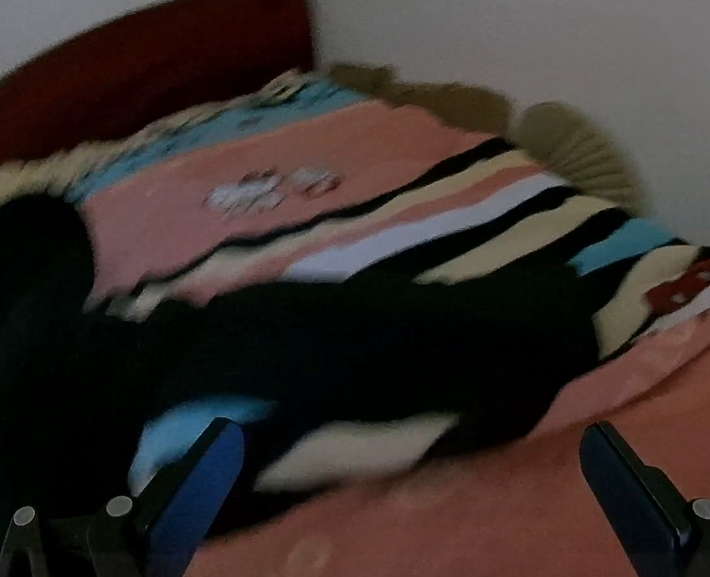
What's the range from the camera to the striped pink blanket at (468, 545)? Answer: ~170 millimetres
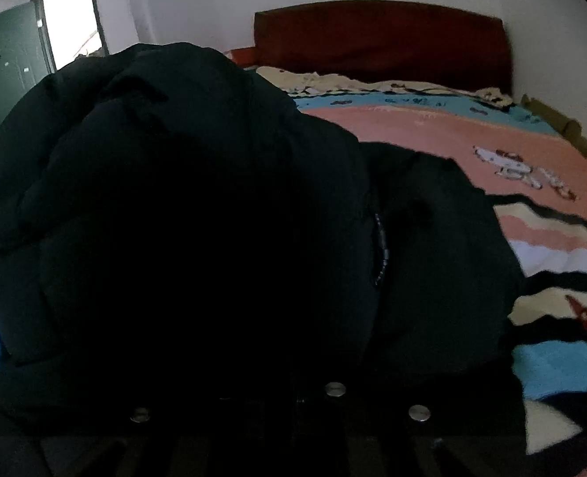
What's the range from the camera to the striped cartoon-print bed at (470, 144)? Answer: ~552 millimetres
